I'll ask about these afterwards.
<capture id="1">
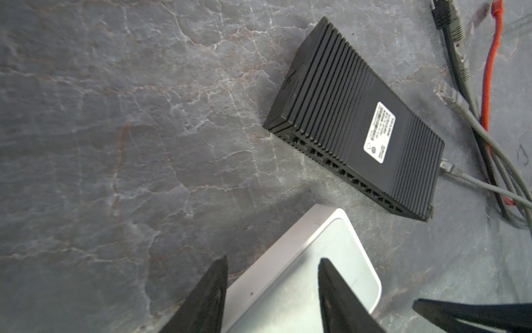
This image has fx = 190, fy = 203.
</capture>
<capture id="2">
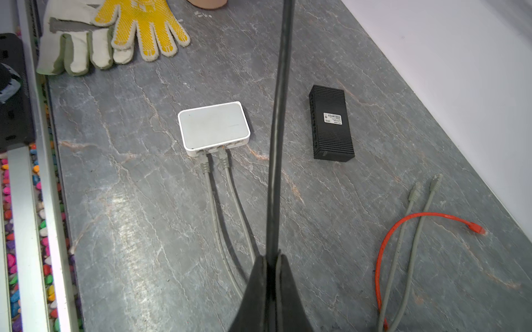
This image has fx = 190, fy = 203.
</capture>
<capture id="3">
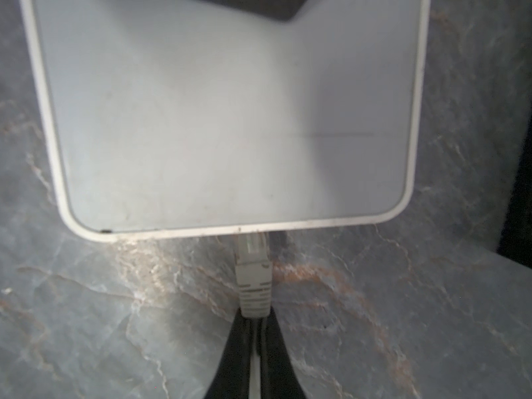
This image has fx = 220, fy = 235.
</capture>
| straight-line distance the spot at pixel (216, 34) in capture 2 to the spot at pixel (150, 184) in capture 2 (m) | 0.322 |
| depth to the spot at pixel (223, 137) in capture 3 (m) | 0.075 |
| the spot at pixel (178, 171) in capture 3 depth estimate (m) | 0.079 |
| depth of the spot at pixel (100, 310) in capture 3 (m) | 0.087 |
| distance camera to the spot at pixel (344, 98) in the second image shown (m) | 0.374 |
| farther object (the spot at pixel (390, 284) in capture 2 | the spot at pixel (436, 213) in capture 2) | spot at pixel (436, 213) in capture 2 |
